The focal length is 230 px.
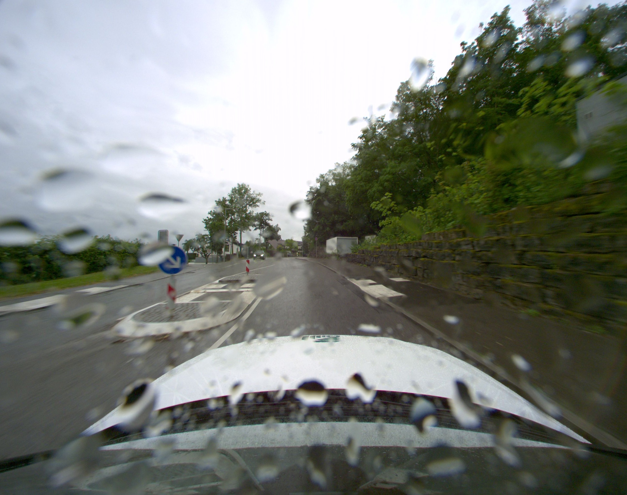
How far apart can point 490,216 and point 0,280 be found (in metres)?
20.4

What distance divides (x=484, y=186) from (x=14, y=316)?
13587 mm

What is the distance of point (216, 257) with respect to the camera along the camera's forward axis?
5.13 metres

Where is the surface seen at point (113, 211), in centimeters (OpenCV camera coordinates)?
(-383, -63, 439)

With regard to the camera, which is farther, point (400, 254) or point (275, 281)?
point (400, 254)

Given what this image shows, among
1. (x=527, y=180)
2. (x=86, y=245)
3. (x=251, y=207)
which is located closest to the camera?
(x=527, y=180)

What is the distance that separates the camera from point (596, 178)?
172 inches

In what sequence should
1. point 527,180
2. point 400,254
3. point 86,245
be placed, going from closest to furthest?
point 527,180 < point 400,254 < point 86,245

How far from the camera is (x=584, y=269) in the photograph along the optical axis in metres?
4.17

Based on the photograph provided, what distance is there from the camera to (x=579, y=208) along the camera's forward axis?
14.8 ft

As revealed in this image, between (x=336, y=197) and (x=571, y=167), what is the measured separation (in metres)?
32.3

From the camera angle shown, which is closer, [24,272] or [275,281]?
[275,281]

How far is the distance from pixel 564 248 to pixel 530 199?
1780 mm

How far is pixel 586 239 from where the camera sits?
4.18 meters

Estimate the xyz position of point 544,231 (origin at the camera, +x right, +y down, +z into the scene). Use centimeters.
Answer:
(480, -30, 496)

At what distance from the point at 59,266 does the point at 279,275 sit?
529 inches

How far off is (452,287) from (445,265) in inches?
37.3

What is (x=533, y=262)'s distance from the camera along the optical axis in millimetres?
5094

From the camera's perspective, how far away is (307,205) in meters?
40.8

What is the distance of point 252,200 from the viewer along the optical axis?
48.4 m

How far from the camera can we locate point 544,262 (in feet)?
15.9

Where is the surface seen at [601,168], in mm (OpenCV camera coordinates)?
(5793, -1564, 4790)
